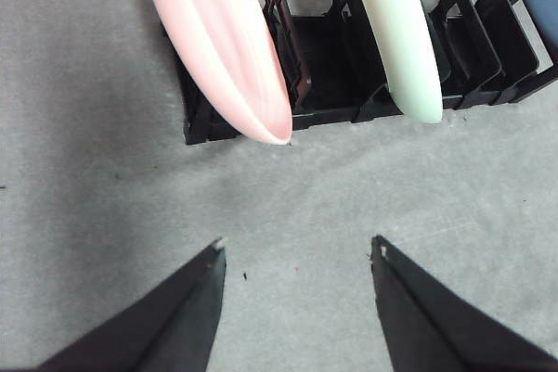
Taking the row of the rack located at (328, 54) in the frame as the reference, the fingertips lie below it.
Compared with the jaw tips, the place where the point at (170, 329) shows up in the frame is lower.
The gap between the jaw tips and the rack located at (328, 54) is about 13 inches.
